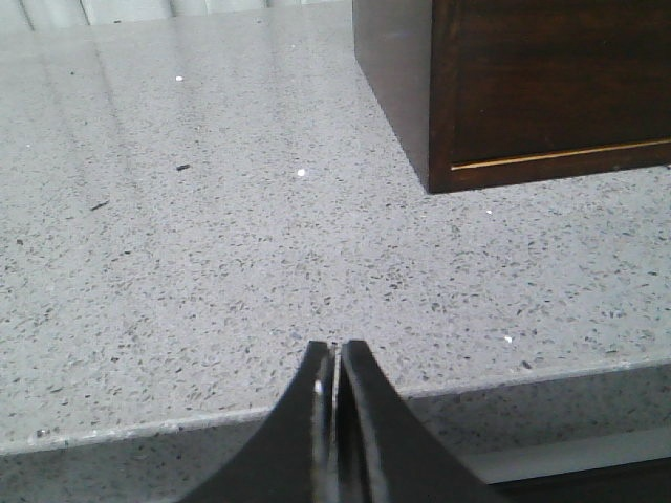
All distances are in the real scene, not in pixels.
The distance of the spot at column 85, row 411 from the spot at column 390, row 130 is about 23.4cm.
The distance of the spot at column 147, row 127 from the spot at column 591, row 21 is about 28.3cm.
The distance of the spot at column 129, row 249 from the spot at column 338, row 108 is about 18.6cm.
